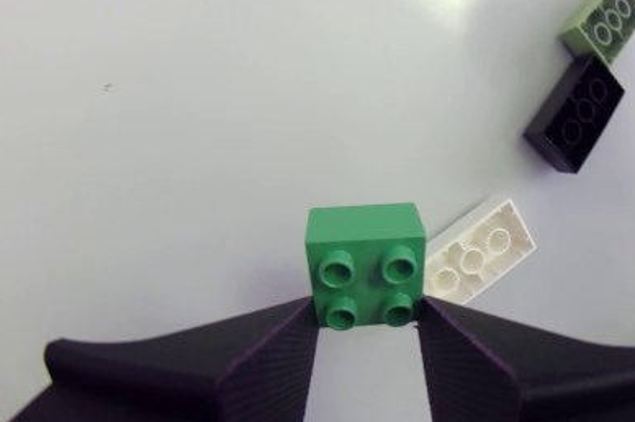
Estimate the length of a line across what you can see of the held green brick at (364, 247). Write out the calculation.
Real span ≈ 3.6 cm
Edge pixels: (362, 204), (370, 324)
Apparent span = √((370 - 362)² + (324 - 204)²) = 120 px
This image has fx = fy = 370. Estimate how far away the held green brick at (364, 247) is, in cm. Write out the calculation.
Depth = focal length × real span / apparent span = 370 × 3.6 / 120 = 11.1 cm
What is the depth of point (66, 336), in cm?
17.8
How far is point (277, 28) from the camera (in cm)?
16.9
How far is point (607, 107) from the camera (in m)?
0.169
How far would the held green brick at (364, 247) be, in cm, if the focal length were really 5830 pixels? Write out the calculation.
Depth = focal length × real span / apparent span = 5830 × 3.6 / 120 = 174.9 cm
